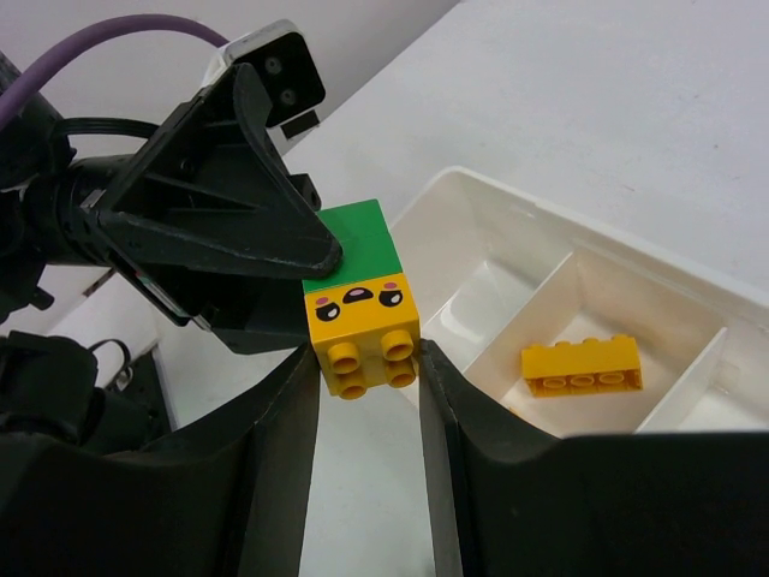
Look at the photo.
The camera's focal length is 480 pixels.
What does the yellow lego near 589,367 measure lengthwise? It measures roughly 2.5 inches.
How far does the yellow lego near 589,367 lie from the point of view of this shot? The depth is 10.4 inches.
